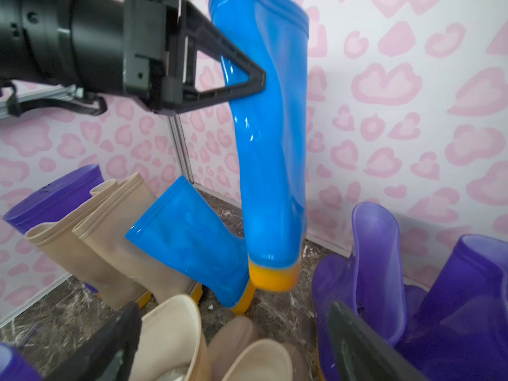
- Is the statement 'the beige boot seen at (100, 230) is to the left of the gripper, as the camera sees it' false or true?
- true
- Pushing the glossy translucent purple rubber boot seen at (471, 336) over toward the beige boot seen at (100, 230): left or right, camera view?
- left
- To open up the sideways distance to the glossy translucent purple rubber boot seen at (471, 336), should the arm shift right or left as seen by the wrist camera?
- left
